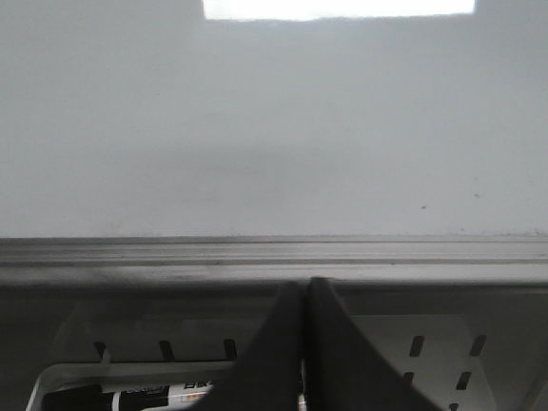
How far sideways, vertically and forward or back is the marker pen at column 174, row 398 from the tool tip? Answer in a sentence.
The fingertips need to go 6.5 cm to the left, 10.5 cm down and 8.1 cm forward.
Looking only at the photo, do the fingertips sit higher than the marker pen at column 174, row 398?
Yes.
